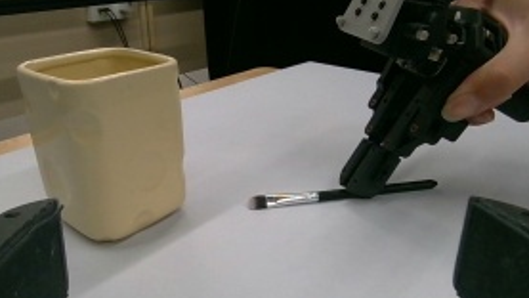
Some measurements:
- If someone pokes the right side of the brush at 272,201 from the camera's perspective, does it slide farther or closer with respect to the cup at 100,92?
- Closer
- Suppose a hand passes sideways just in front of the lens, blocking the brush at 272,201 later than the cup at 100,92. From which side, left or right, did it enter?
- Left
